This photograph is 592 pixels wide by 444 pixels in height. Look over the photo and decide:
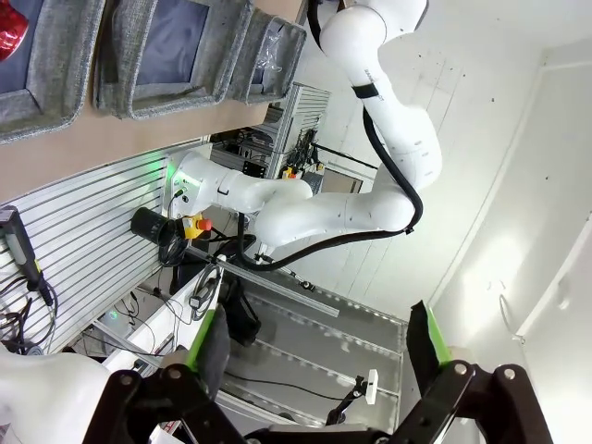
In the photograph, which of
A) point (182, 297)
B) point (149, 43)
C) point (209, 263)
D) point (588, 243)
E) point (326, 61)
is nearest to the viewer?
point (149, 43)

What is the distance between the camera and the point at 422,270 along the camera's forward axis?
12.197ft

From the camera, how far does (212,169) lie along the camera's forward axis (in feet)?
3.12

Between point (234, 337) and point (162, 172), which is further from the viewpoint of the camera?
point (234, 337)

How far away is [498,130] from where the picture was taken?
3.03 metres

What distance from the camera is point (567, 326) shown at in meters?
1.40

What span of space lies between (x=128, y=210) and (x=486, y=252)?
122.01 inches

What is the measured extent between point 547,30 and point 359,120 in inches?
99.32

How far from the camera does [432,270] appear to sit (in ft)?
12.06

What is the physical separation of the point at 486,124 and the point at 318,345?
298.8 cm

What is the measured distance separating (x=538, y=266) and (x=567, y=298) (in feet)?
1.43

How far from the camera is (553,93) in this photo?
2.31 meters

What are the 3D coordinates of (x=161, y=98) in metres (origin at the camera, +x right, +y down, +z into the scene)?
(-0.235, -0.220, 0.510)

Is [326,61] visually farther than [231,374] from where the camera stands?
Yes

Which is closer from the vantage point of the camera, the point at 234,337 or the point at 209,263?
the point at 209,263

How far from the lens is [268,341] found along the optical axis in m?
3.32

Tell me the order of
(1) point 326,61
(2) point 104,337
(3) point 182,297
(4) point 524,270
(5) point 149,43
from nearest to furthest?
(5) point 149,43 → (2) point 104,337 → (3) point 182,297 → (4) point 524,270 → (1) point 326,61

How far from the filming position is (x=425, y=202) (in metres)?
3.51

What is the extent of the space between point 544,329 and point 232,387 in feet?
8.24

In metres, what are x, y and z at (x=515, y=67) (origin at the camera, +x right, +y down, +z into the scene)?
(2.319, -1.711, 2.772)

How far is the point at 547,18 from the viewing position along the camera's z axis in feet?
7.91

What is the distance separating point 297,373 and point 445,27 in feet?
12.84

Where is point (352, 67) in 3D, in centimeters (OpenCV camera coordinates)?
(8.4, -25.1, 48.0)
